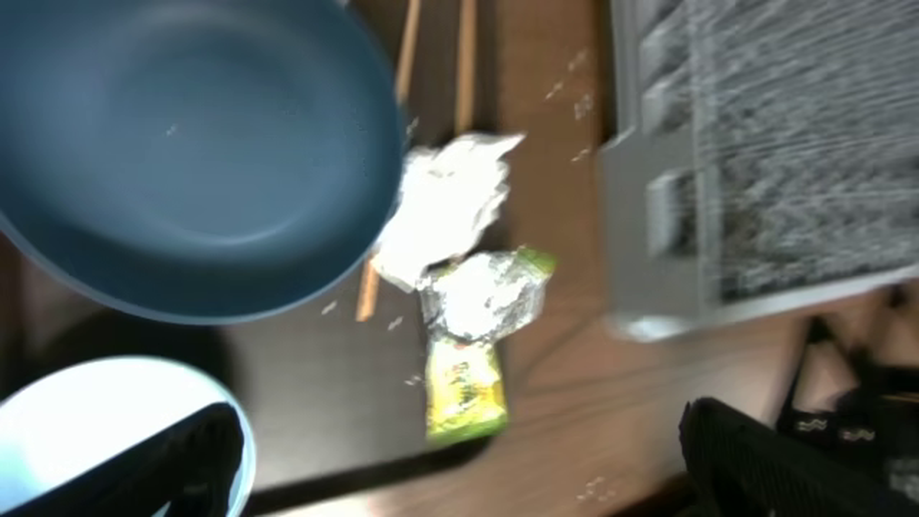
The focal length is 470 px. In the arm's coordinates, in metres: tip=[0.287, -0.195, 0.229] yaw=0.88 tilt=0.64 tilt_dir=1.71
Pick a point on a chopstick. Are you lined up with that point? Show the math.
Chopstick: at (409, 35)
Spot straight below the gripper: (298, 310)
Offset right in the picture ≈ 0.072 m
Offset up in the picture ≈ 0.193 m
Picture right, in the arm's axes = (cos(yaw), sin(yaw)) = (cos(0.88), sin(0.88)) = (0.637, 0.771)
Picture up, in the arm's axes = (-sin(yaw), cos(yaw)) = (-0.771, 0.637)
Move = offset right · picture right + offset up · picture up = 0.072 · (0.637, 0.771) + 0.193 · (-0.771, 0.637) = (-0.103, 0.178) m
Goal = tip + move = (0.287, -0.195) + (-0.103, 0.178) = (0.184, -0.017) m
Distance to move = √((-0.103)² + 0.178²) = 0.206 m
Lined up (within 0.02 m)? 0.206 ≥ 0.02, so no
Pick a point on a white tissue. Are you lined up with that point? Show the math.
White tissue: at (454, 180)
Spot straight below the gripper: (298, 310)
Offset right in the picture ≈ 0.099 m
Offset up in the picture ≈ 0.089 m
Picture right, in the arm's axes = (cos(yaw), sin(yaw)) = (cos(0.88), sin(0.88)) = (0.637, 0.771)
Picture up, in the arm's axes = (-sin(yaw), cos(yaw)) = (-0.771, 0.637)
Move = offset right · picture right + offset up · picture up = 0.099 · (0.637, 0.771) + 0.089 · (-0.771, 0.637) = (-0.006, 0.133) m
Goal = tip + move = (0.287, -0.195) + (-0.006, 0.133) = (0.281, -0.062) m
Distance to move = √((-0.006)² + 0.133²) = 0.133 m
Lined up (within 0.02 m)? 0.133 ≥ 0.02, so no
